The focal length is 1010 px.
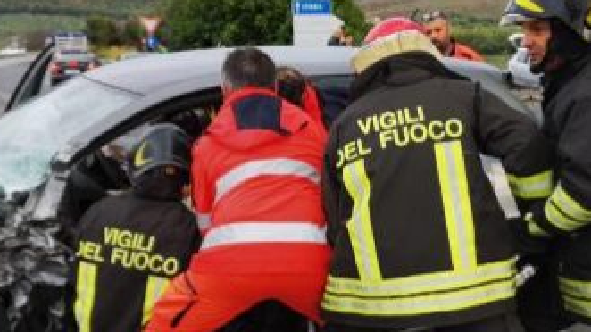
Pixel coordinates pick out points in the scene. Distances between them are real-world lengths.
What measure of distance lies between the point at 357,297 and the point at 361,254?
0.50ft

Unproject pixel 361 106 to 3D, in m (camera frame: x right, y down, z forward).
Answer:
(0.23, -0.20, 3.49)

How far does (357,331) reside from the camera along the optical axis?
139 inches

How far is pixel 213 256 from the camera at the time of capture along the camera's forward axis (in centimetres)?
369

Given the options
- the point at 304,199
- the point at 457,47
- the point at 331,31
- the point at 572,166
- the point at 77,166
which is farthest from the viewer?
the point at 331,31

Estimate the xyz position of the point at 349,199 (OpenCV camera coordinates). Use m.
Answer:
(0.19, 0.12, 3.52)

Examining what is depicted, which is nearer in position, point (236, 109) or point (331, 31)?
point (236, 109)

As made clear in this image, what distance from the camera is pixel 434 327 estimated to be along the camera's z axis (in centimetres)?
336

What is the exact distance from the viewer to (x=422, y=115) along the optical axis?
337 centimetres

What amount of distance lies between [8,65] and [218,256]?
49745 millimetres

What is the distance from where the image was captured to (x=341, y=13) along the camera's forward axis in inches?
644

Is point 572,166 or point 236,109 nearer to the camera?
point 572,166

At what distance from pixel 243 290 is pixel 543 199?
112cm

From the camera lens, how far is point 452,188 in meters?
3.31

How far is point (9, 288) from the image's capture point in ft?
13.6

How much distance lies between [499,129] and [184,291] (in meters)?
1.29

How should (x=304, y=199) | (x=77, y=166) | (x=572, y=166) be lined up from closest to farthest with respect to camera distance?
(x=572, y=166), (x=304, y=199), (x=77, y=166)

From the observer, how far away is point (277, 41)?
15.8 meters

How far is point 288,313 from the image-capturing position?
4.51 meters

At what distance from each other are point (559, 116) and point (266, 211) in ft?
3.62

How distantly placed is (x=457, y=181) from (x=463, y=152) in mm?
99

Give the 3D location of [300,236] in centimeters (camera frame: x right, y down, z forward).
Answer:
(2, 26, 370)

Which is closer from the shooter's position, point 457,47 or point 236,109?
point 236,109
